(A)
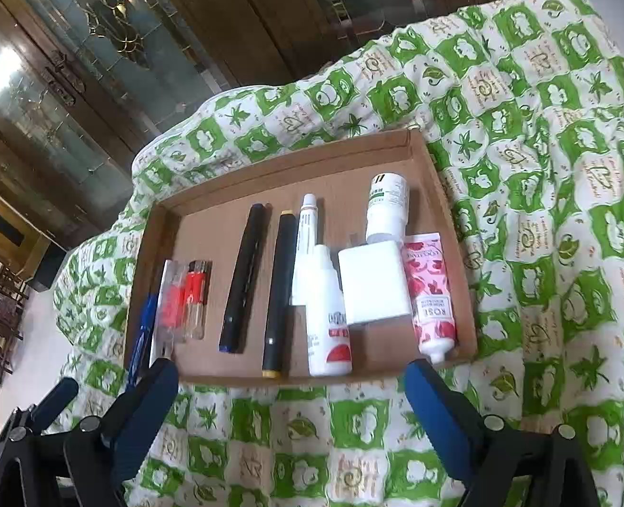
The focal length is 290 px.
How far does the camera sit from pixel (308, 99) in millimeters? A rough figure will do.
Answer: 238 mm
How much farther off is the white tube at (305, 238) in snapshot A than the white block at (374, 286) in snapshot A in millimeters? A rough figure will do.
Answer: 54 mm
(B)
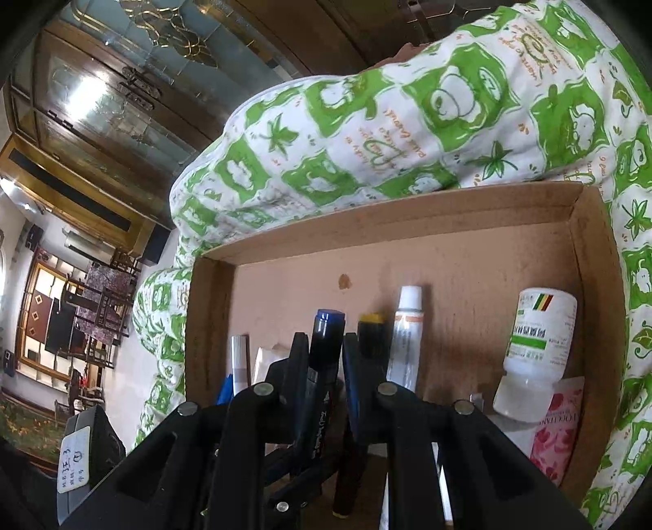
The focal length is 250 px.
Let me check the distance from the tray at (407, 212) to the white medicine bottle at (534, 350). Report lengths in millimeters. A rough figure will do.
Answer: 95 mm
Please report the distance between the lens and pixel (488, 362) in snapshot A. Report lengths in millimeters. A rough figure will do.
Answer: 153 mm
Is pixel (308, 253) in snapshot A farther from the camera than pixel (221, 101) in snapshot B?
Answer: no
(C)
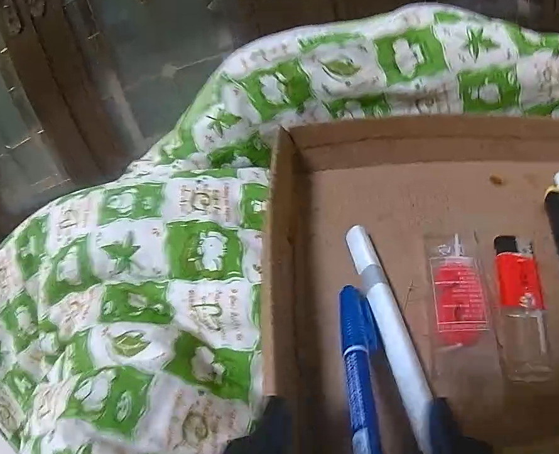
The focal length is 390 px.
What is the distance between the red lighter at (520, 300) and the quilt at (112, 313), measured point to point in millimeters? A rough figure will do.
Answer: 214 mm
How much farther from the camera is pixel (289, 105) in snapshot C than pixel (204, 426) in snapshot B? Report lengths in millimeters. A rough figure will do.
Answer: 201 mm
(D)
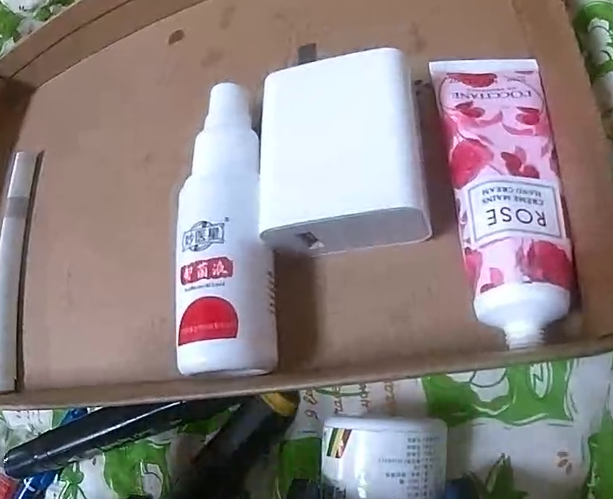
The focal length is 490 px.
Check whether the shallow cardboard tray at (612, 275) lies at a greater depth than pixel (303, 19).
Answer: no
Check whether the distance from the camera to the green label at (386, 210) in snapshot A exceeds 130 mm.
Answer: yes
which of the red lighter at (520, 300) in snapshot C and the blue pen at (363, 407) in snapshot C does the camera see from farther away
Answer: the red lighter
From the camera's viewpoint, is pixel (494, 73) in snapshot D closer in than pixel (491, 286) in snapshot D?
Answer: no
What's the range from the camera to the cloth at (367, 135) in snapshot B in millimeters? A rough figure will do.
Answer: 99 mm
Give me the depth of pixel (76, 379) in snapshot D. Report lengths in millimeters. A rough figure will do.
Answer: 180 mm
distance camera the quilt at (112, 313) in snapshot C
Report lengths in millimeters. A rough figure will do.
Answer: 197 mm
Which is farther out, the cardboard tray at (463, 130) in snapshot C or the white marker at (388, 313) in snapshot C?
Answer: the cardboard tray
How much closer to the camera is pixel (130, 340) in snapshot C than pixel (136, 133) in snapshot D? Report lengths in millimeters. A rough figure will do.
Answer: 30 mm
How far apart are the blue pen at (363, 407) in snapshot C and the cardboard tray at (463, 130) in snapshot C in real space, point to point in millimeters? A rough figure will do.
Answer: 198 mm
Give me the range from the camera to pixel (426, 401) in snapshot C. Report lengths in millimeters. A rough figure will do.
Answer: 134 mm
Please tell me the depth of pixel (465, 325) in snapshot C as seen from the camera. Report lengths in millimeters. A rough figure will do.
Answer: 152 mm
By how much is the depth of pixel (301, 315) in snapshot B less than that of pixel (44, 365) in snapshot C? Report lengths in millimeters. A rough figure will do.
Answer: 55 mm
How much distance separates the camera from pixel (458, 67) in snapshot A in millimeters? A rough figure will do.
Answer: 200 mm
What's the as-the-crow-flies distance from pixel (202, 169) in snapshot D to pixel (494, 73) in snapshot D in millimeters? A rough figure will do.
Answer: 102 mm
